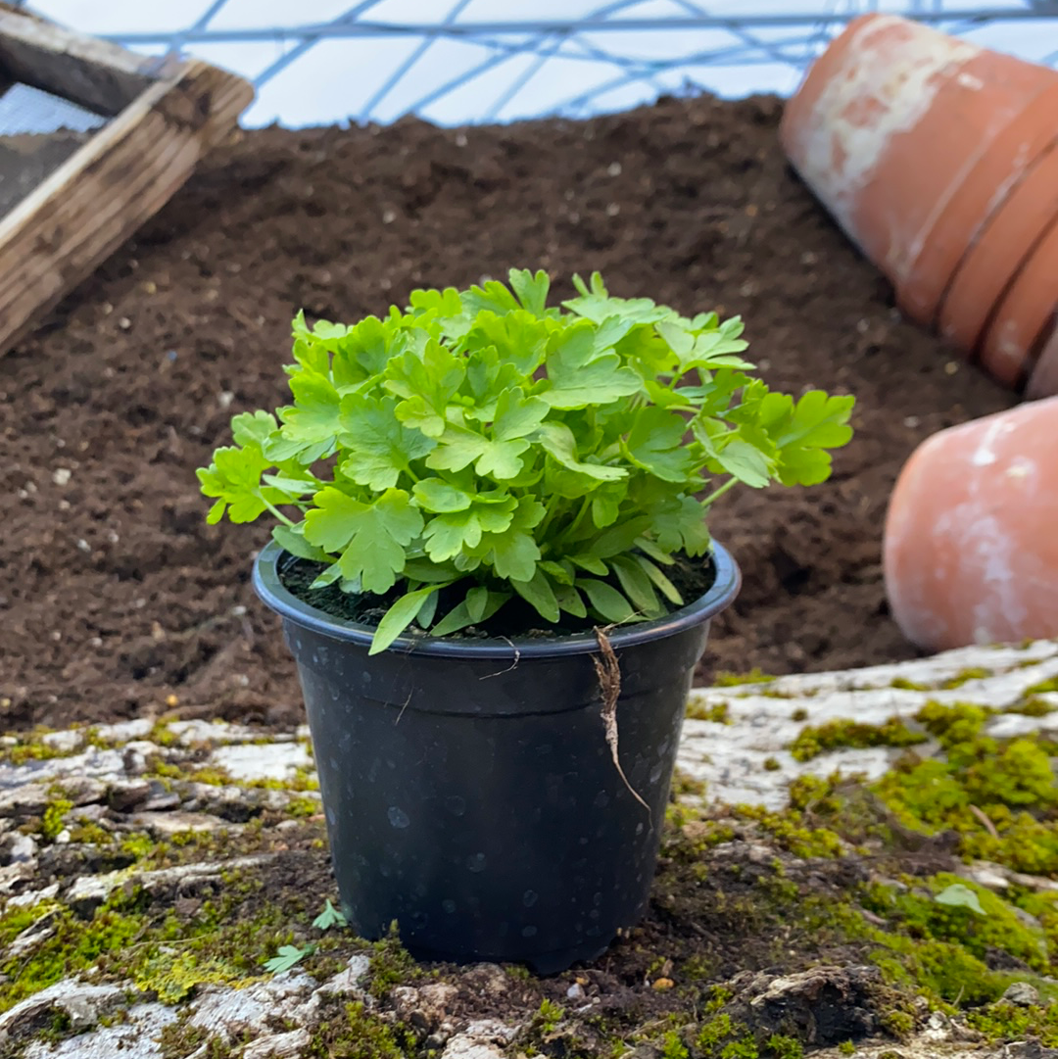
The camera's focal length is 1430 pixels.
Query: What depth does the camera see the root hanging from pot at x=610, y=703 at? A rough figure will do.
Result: 35 cm
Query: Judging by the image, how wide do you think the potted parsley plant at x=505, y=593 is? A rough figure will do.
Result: 17 cm
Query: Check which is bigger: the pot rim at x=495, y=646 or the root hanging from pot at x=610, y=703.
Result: the pot rim
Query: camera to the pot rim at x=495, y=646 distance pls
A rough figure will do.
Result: 34 cm
